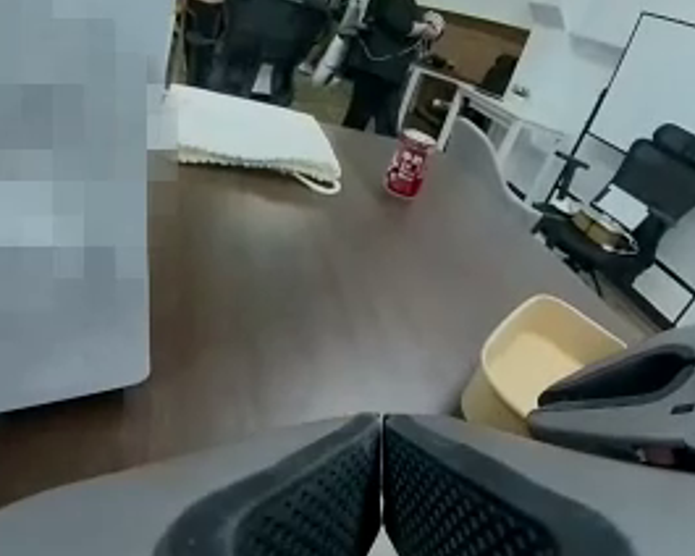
| distance from camera to the container at <546, 352> | 0.34 metres. |
| depth reading for the surface at <494, 205> | 0.64 metres. |
| farther one between the surface at <90, 476> and the surface at <51, 1> | The surface at <90, 476>. |
| distant one of the surface at <64, 211>, the surface at <441, 378> | The surface at <441, 378>. |
| direct distance the container at <546, 352>–the surface at <496, 310> | 0.07 metres. |
| the surface at <496, 310> range from camera | 0.38 metres. |
| the surface at <203, 53> distance to camera | 1.76 metres. |
